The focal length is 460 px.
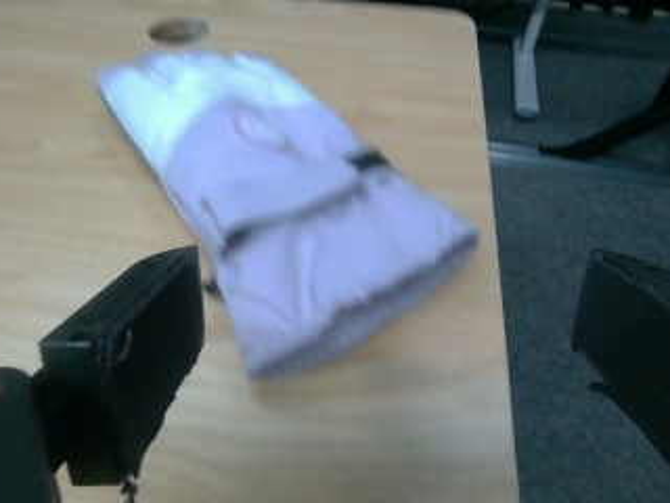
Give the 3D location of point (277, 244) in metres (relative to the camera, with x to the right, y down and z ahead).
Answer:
(-0.024, -0.003, 0.188)

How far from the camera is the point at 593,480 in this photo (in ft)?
2.422

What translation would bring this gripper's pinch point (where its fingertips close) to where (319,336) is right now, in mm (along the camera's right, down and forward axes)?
(-17, 26, 62)

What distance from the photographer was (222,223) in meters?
0.188

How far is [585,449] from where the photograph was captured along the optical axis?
769 mm

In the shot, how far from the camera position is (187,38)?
376 millimetres

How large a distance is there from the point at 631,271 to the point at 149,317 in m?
0.081

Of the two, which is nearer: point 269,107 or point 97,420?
point 97,420

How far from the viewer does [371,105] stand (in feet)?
1.038

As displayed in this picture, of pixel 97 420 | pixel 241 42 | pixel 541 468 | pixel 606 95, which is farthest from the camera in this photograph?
pixel 606 95

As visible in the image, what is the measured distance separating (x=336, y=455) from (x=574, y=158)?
1.305m

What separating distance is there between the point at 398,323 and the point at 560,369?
2.613 feet

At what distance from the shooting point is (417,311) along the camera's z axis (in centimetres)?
20.7

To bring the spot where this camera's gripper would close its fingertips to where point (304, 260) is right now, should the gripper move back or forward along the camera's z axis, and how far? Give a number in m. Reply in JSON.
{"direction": "forward", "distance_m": 0.072}

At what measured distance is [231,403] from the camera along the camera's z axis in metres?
0.179

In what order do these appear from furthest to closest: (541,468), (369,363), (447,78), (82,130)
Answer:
(541,468) > (447,78) > (82,130) > (369,363)

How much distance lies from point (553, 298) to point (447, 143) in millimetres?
798

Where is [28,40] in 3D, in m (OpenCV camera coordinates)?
(-0.248, -0.171, 0.370)

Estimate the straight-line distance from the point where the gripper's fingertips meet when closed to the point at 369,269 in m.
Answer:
0.068

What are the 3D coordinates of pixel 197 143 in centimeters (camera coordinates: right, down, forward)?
(-6.7, -5.2, 22.2)

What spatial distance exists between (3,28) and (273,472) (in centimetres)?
43.0

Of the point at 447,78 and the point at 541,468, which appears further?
the point at 541,468

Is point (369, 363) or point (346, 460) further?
point (369, 363)

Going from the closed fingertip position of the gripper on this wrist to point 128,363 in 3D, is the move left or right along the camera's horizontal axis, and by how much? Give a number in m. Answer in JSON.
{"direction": "left", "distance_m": 0.041}

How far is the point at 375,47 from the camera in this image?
373 millimetres

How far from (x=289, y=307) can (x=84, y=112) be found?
23.0cm

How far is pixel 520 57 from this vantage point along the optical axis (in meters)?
1.544
